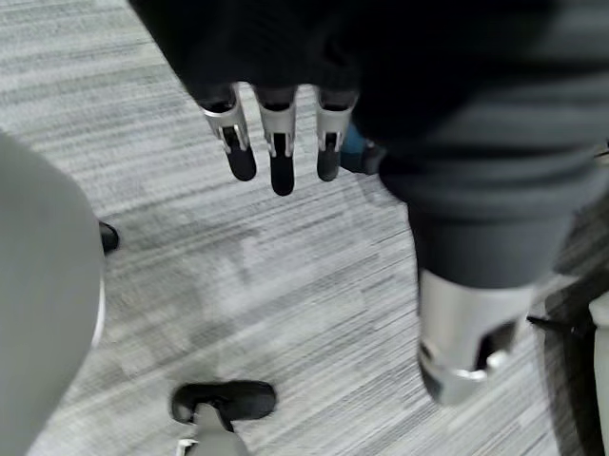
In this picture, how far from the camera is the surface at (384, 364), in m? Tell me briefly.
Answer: In camera coordinates, the surface at (384, 364) has a depth of 0.641 m.
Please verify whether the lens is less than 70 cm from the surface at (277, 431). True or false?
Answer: True.
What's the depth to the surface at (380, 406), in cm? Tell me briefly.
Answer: From where the picture was taken, the surface at (380, 406) is about 63.0 cm away.
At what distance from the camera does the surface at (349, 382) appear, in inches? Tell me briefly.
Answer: The camera sees the surface at (349, 382) at a depth of 24.0 in.
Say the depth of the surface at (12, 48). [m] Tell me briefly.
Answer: The camera is separated from the surface at (12, 48) by 0.458 m.
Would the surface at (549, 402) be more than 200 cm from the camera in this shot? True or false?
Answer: False.
